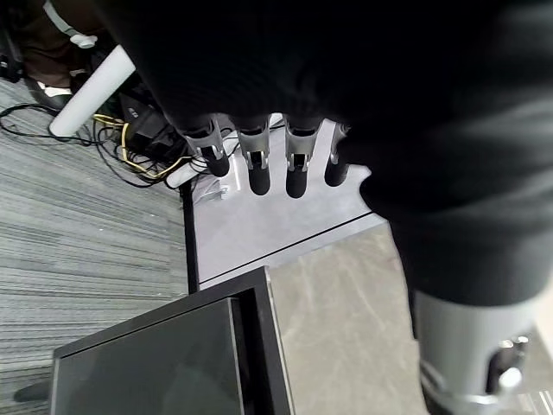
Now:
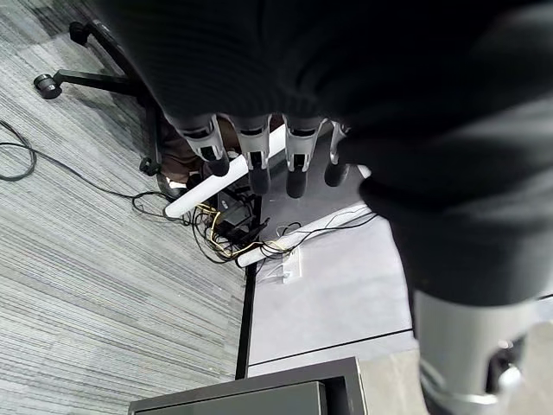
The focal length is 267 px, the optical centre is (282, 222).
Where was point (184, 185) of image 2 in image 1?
[68, 90]
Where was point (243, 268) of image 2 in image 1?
[176, 189]
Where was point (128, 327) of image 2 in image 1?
[44, 273]
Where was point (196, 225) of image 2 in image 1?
[101, 143]
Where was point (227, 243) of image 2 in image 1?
[149, 162]
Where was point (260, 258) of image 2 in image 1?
[192, 175]
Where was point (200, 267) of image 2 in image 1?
[120, 195]
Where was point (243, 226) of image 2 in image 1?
[163, 138]
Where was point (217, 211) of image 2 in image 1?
[124, 122]
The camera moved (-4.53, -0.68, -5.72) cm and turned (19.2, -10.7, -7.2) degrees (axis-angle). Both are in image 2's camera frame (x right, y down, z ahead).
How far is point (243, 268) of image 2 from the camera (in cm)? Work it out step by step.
Same point in image 1: (176, 189)
Lens distortion: small
Without the rotation = (176, 189) rotated by (-19.2, 10.7, 7.2) degrees = (229, 269)
Shift in x = 229 - 243 = -14 px
Pixels from centre = 229 - 282 = -53 px
Depth = (focal length * move right - pixels from centre * move ahead) / shift = (267 * (-4.53) - (-53) * (-5.72)) / (-14) = (-1209.51 - 303.16) / (-14) = -1512.67 / (-14) = 108.0 cm
